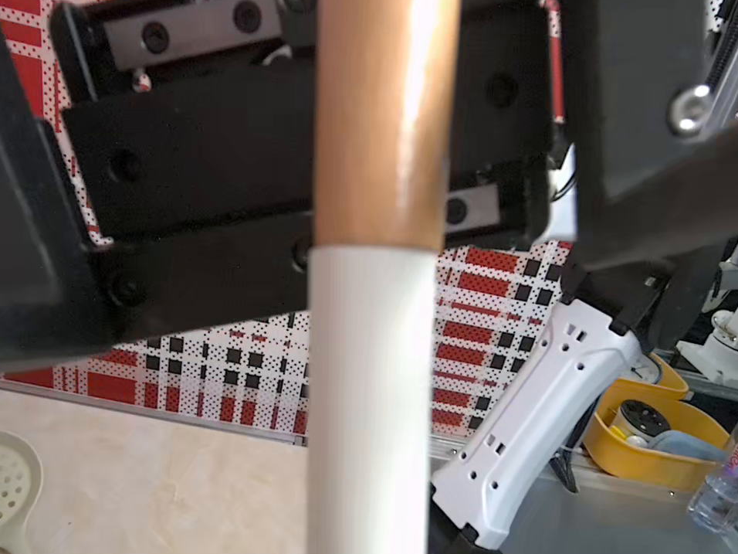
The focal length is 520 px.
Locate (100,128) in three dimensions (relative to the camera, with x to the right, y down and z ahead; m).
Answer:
(-0.052, -0.027, 0.101)

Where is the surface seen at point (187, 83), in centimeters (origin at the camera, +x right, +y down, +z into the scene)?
(-3.5, -3.5, 10.2)

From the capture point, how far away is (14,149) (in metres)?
0.080

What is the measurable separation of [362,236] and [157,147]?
0.062 metres

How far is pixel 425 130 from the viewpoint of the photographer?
0.062m

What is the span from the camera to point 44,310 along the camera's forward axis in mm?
80

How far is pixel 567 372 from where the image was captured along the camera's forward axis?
0.414 metres

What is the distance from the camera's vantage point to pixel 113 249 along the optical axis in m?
0.104

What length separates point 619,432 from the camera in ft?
2.778

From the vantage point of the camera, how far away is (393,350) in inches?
2.43

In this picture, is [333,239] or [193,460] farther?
[193,460]

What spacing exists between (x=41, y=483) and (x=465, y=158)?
54.9 cm

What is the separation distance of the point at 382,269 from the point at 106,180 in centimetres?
7.0

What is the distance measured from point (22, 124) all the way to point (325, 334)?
6.1 centimetres

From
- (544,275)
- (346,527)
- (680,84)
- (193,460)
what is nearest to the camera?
(346,527)

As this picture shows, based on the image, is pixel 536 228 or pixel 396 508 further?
pixel 536 228

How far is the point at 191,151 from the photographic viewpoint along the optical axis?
0.343ft

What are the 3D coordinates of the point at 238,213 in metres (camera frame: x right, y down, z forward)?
(-0.027, -0.012, 0.108)

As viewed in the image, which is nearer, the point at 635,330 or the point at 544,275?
the point at 635,330

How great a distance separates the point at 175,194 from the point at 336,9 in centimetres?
5.8

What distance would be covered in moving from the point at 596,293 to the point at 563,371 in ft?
0.215

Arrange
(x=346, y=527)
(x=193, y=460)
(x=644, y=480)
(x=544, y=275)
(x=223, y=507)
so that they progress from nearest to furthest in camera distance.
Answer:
(x=346, y=527)
(x=223, y=507)
(x=193, y=460)
(x=544, y=275)
(x=644, y=480)

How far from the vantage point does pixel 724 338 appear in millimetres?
1138
